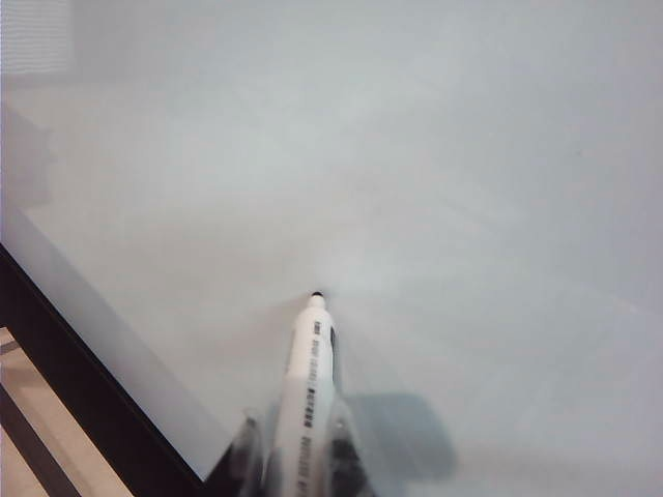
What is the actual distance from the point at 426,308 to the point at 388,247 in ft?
0.078

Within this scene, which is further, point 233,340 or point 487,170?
point 233,340

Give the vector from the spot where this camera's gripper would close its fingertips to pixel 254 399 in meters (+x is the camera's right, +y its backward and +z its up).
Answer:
(-0.034, -0.150, -0.042)

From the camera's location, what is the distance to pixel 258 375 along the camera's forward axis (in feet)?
0.773

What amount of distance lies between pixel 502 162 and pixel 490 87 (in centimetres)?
2.0

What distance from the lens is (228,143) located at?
0.650ft

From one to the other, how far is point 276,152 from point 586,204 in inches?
4.32

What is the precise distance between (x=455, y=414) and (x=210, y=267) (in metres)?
0.135

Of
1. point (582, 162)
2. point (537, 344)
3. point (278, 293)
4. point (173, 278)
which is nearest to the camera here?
point (582, 162)

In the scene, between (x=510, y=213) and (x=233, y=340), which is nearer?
(x=510, y=213)

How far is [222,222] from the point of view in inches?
8.58

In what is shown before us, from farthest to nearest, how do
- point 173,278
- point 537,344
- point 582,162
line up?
point 173,278 → point 537,344 → point 582,162

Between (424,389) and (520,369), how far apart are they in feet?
0.127

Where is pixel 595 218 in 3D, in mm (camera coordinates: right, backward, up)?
(64, -117, 7)

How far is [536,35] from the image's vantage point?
11.3cm

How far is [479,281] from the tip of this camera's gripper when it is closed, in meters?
0.075

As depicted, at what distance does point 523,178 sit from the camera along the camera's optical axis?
125 millimetres

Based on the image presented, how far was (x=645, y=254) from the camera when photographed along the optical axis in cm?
11.2

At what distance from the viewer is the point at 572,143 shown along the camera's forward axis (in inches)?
4.54

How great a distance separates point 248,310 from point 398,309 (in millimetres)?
88

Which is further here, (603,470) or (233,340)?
(233,340)

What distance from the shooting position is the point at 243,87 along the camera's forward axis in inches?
7.17

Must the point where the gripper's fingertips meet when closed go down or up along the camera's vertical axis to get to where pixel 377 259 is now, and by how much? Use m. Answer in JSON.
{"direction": "up", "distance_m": 0.033}

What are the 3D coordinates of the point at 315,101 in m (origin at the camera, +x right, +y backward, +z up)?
(-0.008, -0.161, 0.050)

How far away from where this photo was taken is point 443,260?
0.486ft

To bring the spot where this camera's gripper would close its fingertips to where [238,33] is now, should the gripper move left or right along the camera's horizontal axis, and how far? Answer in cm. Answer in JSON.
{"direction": "left", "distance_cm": 2.8}

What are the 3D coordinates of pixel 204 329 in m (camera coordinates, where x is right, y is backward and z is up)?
(-0.072, -0.257, -0.045)
